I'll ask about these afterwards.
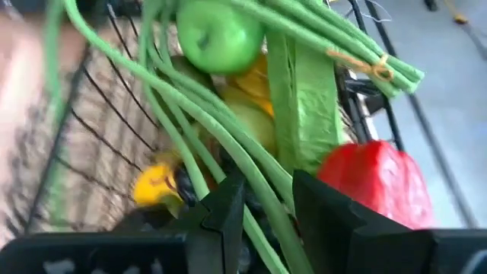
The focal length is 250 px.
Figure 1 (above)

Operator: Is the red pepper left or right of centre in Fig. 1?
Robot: right
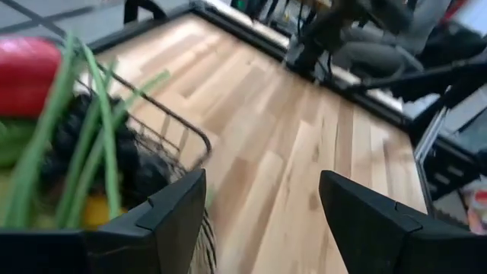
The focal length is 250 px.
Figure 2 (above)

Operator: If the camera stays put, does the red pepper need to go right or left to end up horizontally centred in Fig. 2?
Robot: right
